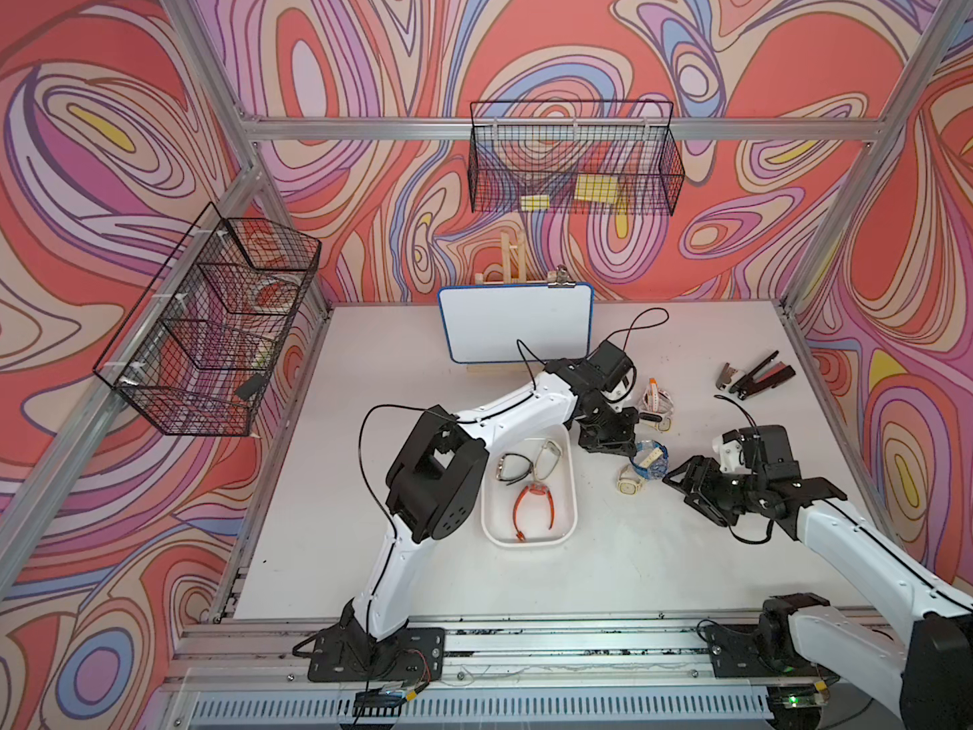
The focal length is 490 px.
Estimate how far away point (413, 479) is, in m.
0.56
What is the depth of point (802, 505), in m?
0.59
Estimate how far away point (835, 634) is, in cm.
57.7
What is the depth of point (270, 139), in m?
0.94
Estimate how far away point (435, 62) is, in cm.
85.0
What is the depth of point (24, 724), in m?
0.54
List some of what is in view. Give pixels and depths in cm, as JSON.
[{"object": "black binder clip", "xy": [561, 282], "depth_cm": 92.1}, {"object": "white orange strap watch", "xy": [654, 399], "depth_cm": 98.7}, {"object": "yellow sticky note", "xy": [595, 188], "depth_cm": 91.1}, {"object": "base rail", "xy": [238, 667], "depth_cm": 74.4}, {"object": "black red pliers", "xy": [770, 372], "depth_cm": 107.5}]
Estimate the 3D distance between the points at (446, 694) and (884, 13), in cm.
126.3
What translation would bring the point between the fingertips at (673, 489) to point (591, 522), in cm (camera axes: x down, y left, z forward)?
6.7, 14.1, 2.8
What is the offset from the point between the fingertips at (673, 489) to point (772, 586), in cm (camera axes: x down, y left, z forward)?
14.7, -15.1, -4.7
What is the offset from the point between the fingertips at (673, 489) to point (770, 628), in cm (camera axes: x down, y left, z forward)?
13.3, -7.5, -19.5
